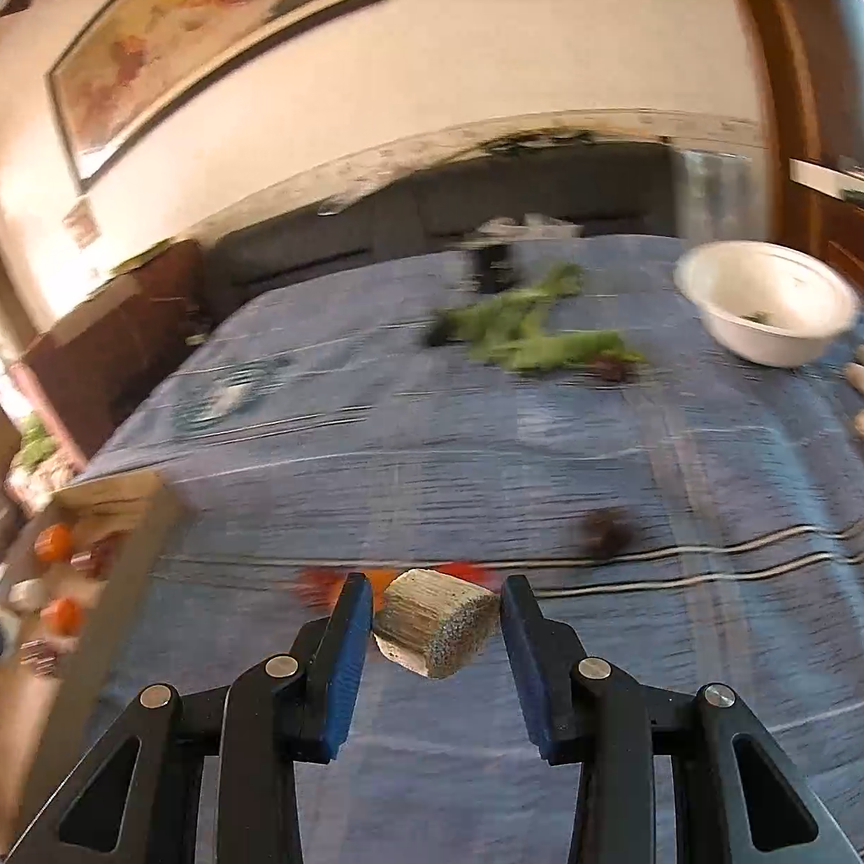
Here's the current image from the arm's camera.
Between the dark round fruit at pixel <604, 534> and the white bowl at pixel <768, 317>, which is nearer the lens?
dark round fruit
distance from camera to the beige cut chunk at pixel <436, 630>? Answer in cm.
10.7
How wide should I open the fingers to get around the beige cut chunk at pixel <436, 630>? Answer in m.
0.031
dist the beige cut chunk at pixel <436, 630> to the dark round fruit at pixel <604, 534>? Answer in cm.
10.1
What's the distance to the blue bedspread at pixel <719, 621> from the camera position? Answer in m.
0.143
